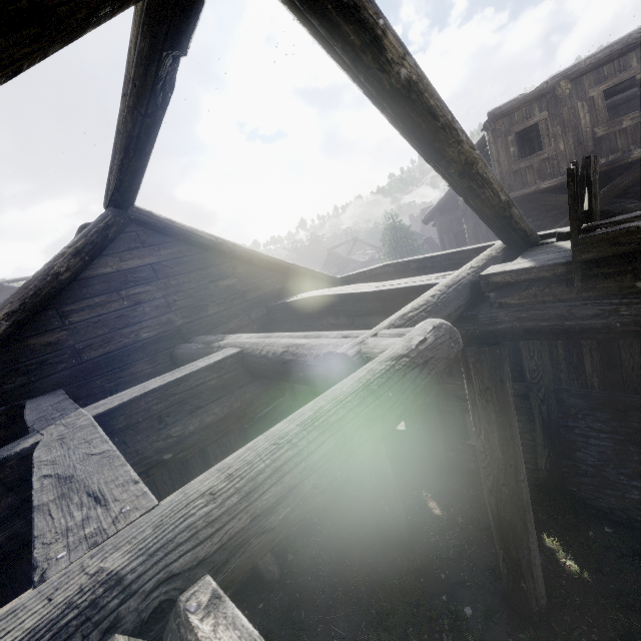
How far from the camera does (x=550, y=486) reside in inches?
266

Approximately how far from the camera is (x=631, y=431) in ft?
18.0

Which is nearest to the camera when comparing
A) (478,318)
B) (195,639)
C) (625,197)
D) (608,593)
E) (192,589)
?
(195,639)

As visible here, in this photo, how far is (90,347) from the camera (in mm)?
4914

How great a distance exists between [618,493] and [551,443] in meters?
1.30

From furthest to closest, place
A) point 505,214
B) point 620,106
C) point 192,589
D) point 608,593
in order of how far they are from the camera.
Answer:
point 620,106 > point 608,593 > point 505,214 > point 192,589

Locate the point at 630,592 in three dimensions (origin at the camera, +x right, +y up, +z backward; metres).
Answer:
(4.86, -4.27, -5.03)

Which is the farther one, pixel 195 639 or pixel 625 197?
pixel 625 197

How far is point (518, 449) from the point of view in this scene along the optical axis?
14.1 ft

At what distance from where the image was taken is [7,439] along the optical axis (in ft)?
13.7

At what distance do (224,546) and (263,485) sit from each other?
0.23 meters

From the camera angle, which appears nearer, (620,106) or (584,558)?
(584,558)

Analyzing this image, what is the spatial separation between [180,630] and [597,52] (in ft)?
48.6

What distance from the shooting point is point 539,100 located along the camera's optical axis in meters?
10.6

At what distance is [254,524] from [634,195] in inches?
625

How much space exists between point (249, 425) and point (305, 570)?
10.5ft

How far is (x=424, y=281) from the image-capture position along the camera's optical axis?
14.0ft

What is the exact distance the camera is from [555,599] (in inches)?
203

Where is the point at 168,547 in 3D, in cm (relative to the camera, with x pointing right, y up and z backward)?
(-50, -75, -106)

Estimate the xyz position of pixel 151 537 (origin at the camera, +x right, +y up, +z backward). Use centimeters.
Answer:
(-56, -72, -107)

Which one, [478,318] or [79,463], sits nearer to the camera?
[79,463]

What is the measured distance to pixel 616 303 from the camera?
288 cm

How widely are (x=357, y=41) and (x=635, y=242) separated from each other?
2683 millimetres
